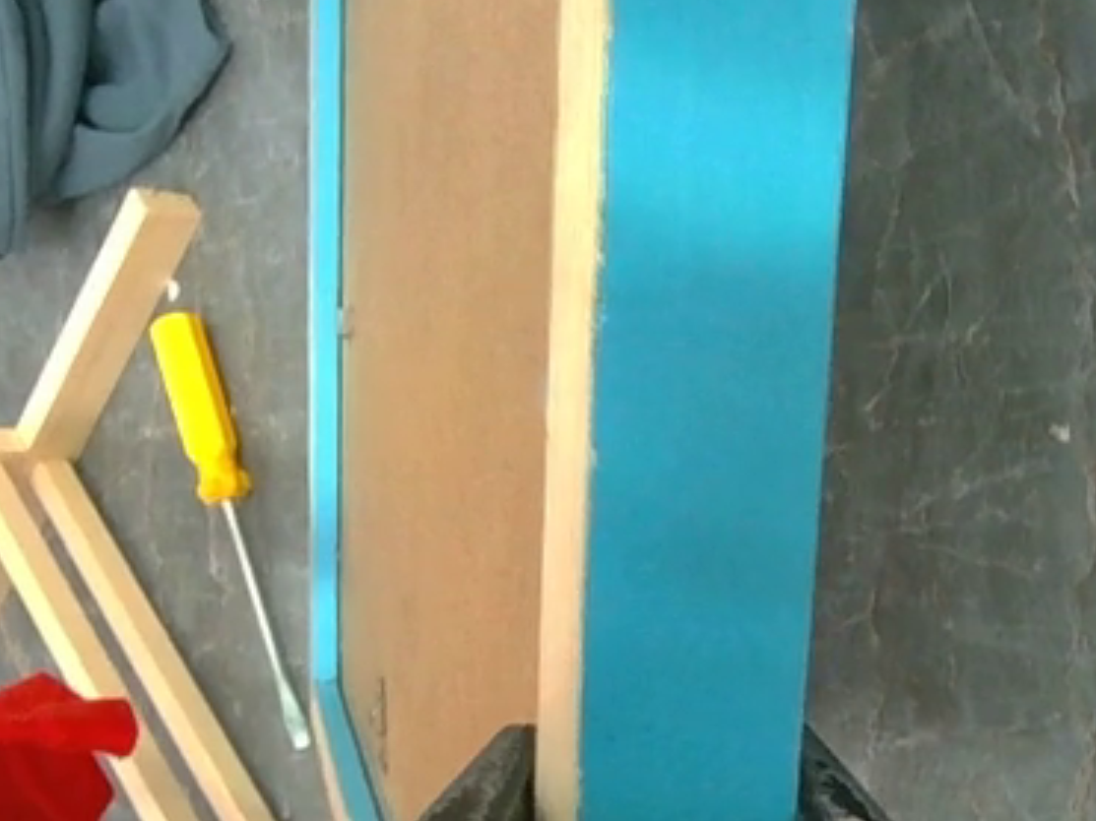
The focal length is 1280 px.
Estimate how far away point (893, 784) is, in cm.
32.6
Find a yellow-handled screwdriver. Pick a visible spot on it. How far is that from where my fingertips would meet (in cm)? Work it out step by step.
Where the fingertips would meet: pixel (653, 754), depth ≈ 14.9 cm
Yellow-handled screwdriver: pixel (193, 385), depth ≈ 44.7 cm
Forward = object depth - fingertip depth = 44.7 - 14.9 = 29.8 cm
Right of the fingertips ≈ -16.5 cm
Down from the fingertips ≈ -9.2 cm
Total distance = √(forward² + right² + down²) = √(29.8² + (-16.5)² + (-9.2)²) = 35.3 cm
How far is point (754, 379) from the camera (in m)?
0.094
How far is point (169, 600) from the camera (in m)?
0.499
